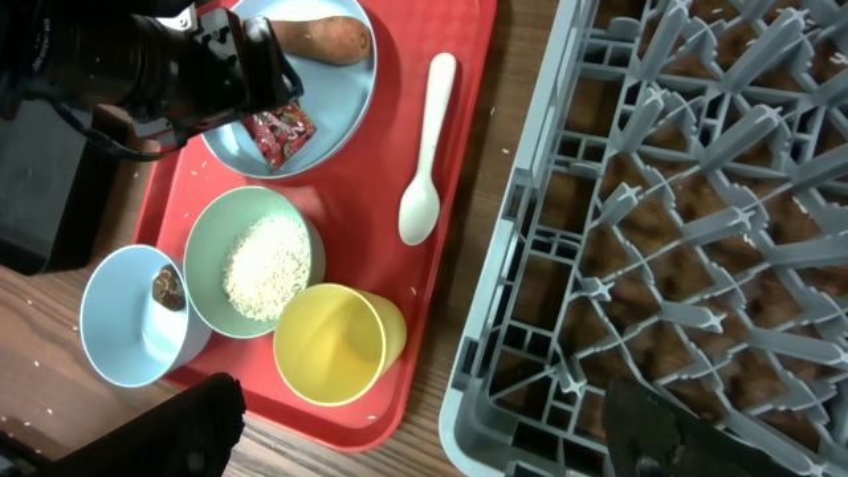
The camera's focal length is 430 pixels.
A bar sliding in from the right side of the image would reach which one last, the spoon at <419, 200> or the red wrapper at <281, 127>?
the red wrapper

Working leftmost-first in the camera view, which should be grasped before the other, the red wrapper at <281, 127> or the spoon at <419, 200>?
the red wrapper

